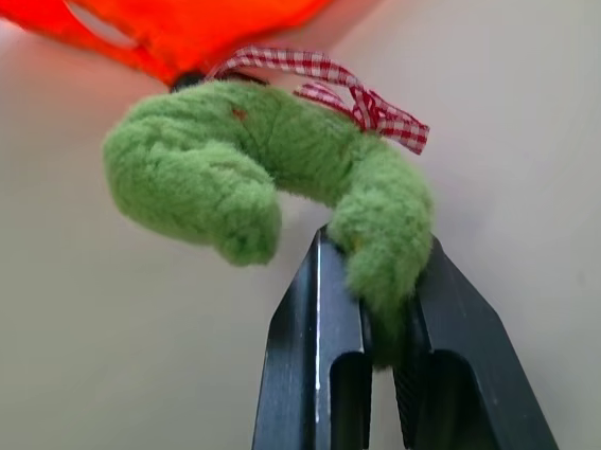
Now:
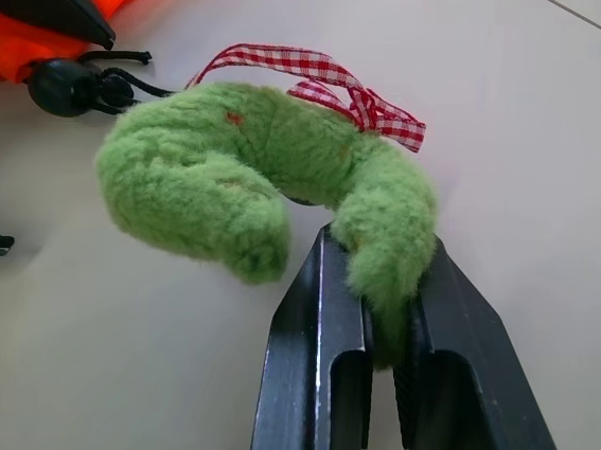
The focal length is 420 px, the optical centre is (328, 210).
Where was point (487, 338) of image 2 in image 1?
on the gripper
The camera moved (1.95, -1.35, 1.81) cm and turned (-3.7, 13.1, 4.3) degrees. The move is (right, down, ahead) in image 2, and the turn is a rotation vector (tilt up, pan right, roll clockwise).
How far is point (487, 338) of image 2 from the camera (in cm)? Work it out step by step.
In image 1: it moves with the camera, so can't triangulate
Estimated depth ≈ 6.0 cm
